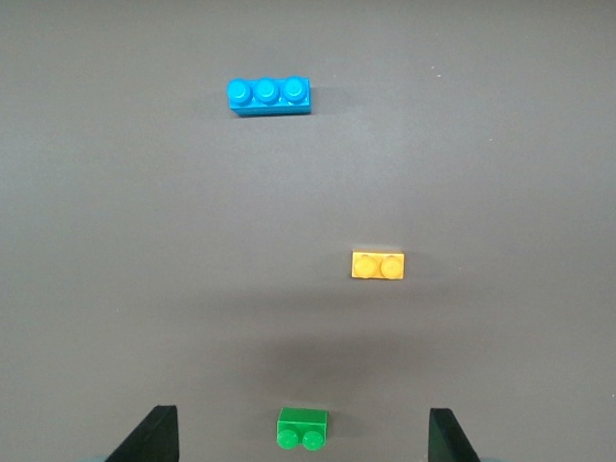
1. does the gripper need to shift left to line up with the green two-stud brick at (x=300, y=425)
Yes.
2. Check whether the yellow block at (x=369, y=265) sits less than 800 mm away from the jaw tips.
Yes.
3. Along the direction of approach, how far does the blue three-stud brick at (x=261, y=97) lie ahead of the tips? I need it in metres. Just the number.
0.340
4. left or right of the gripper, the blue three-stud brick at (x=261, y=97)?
left
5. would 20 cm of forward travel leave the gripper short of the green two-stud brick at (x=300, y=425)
Yes.
